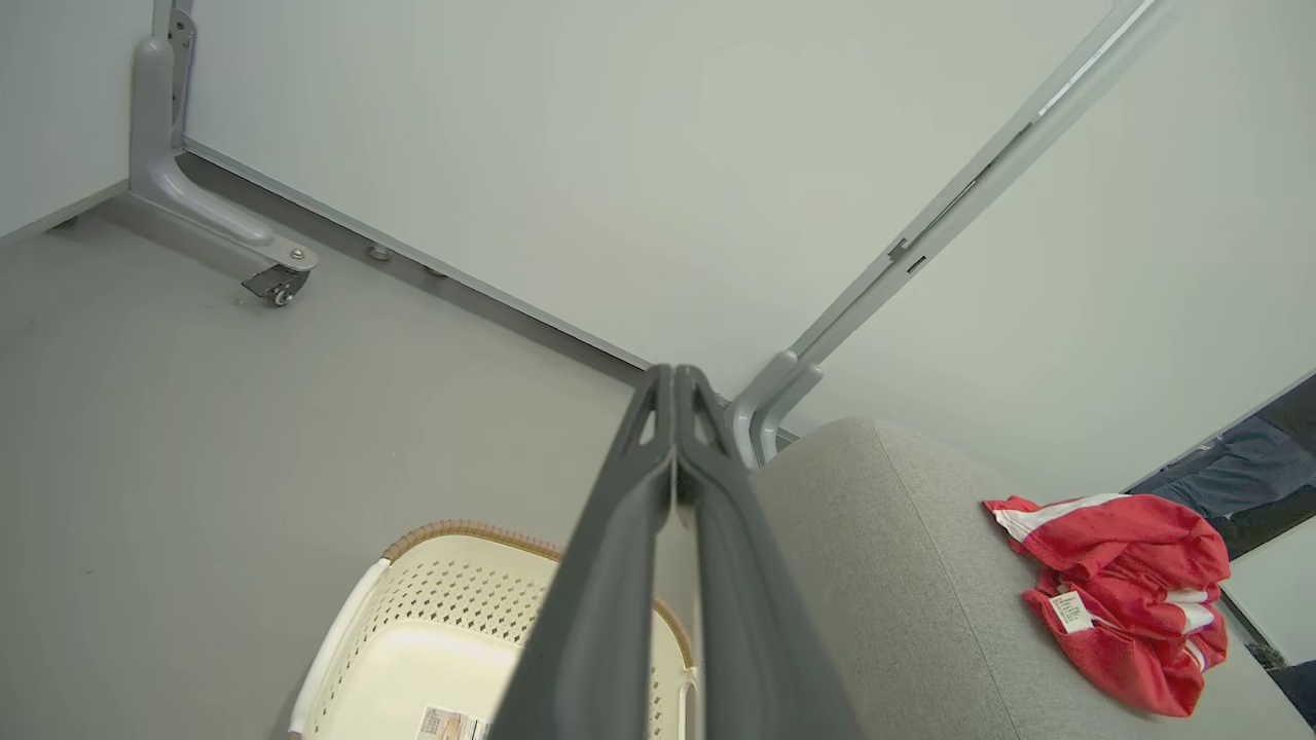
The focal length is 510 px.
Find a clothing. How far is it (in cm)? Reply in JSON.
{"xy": [1121, 596], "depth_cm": 44.0}
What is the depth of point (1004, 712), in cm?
38.3
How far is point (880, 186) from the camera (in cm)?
73.3
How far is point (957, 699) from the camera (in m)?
0.400
